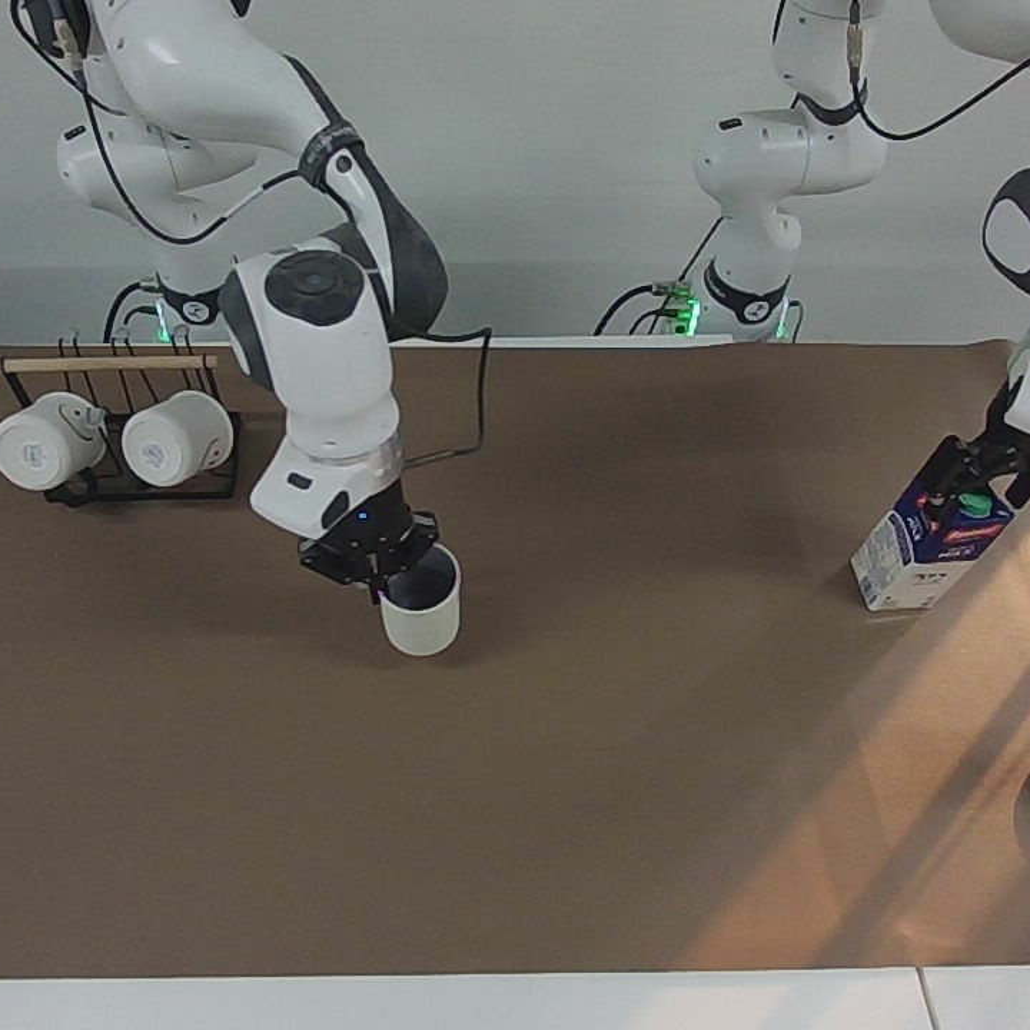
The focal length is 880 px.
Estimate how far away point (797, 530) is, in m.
1.069
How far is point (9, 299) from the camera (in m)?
1.921
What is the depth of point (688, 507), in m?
1.093
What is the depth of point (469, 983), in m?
0.779
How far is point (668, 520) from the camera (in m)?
1.080
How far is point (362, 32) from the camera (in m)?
1.493
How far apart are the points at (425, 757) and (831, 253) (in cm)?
154.5
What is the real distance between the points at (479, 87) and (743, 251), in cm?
64.2
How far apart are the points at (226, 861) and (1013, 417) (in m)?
0.790
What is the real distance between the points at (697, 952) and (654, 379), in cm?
72.3
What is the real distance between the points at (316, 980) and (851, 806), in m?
0.539
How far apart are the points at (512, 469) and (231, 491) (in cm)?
35.5
